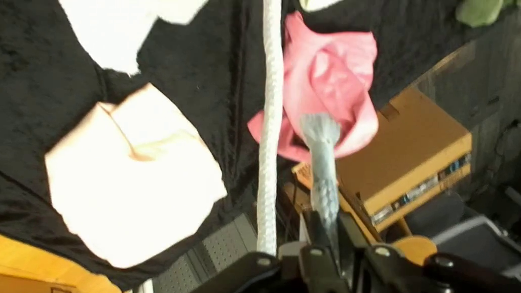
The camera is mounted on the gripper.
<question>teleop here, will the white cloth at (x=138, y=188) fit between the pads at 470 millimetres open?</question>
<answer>Yes</answer>
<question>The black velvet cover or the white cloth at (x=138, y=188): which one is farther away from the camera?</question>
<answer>The white cloth is deeper.</answer>
